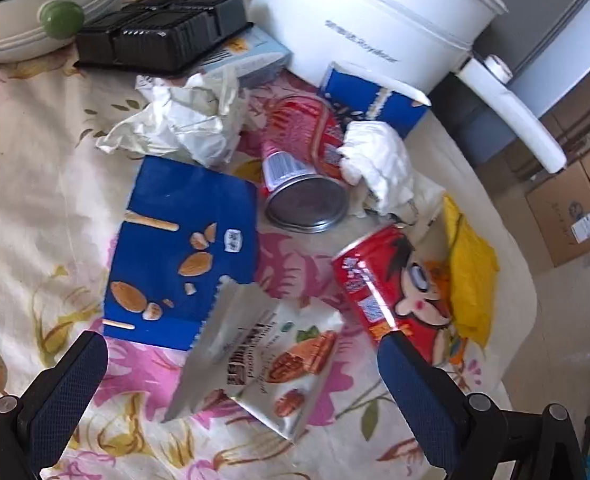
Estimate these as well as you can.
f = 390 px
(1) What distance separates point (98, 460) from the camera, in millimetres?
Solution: roughly 134 millimetres
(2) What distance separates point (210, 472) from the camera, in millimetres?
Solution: roughly 151 millimetres
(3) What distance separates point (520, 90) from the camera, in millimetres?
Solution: roughly 381 millimetres
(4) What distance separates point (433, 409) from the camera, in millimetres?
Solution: roughly 66 millimetres
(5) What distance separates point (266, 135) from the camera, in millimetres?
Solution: roughly 209 millimetres
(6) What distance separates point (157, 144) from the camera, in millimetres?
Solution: roughly 175 millimetres
